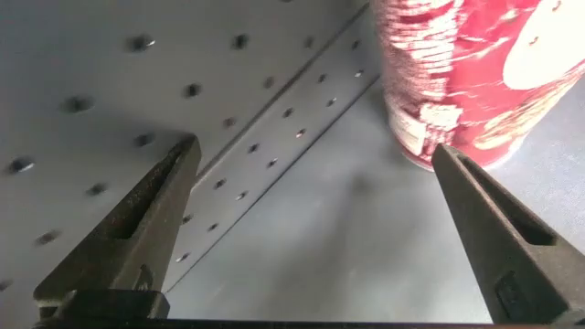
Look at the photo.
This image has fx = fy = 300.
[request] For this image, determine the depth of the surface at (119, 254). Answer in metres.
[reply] 0.073 metres.
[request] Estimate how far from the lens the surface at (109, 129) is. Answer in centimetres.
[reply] The depth is 9.4 centimetres.
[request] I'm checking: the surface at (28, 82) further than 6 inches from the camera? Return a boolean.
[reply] false
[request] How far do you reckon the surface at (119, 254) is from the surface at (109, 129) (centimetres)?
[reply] The distance is about 4.3 centimetres.
